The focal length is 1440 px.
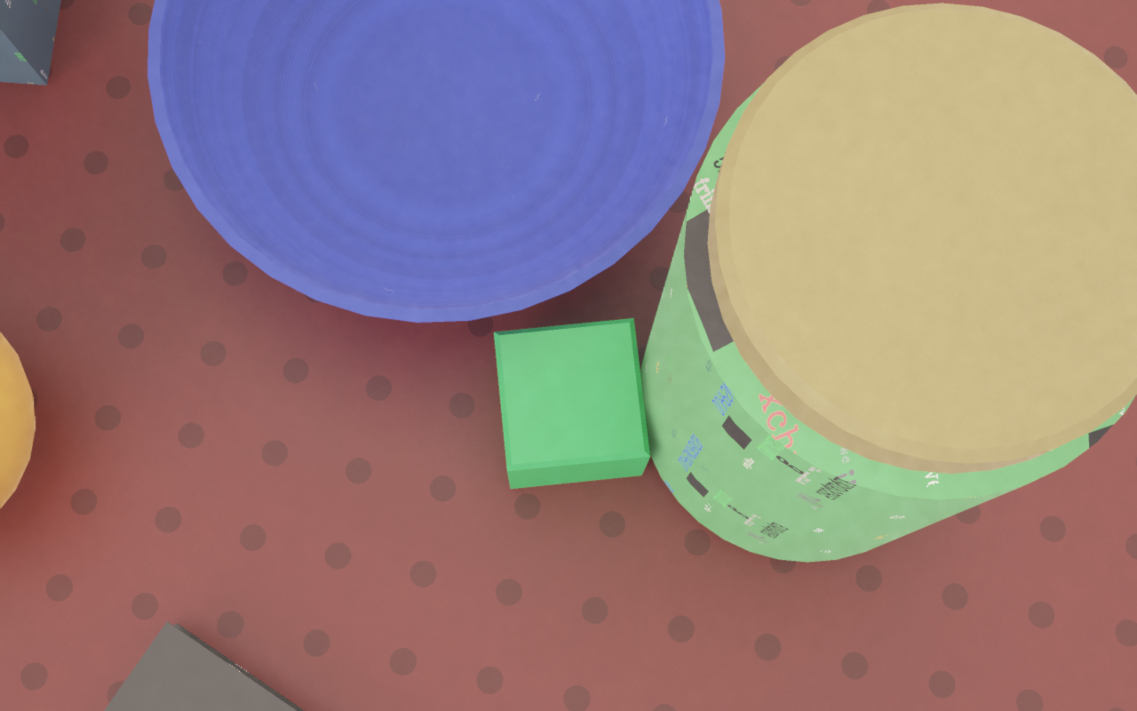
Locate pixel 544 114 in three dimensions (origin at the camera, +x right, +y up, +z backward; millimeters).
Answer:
(-6, 66, -395)

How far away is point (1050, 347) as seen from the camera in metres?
0.229

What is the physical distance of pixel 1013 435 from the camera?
22.6 cm

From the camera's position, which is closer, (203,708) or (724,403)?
(724,403)

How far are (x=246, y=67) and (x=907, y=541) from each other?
0.214m

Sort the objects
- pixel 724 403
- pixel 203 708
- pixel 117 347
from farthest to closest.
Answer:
pixel 117 347 > pixel 203 708 > pixel 724 403

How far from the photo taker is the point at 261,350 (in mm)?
383

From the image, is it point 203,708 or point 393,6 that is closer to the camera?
point 203,708

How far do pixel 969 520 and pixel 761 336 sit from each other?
171 millimetres

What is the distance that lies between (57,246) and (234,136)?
0.059 metres

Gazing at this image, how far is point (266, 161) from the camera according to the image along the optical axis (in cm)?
38.1

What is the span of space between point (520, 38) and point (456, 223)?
5.6 cm

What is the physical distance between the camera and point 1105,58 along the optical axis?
1.331 ft

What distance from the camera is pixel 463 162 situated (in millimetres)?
392

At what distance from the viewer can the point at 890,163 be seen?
0.235 metres

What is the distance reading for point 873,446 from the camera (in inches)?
9.00

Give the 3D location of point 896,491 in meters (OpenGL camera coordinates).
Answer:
(0.055, -0.023, -0.243)
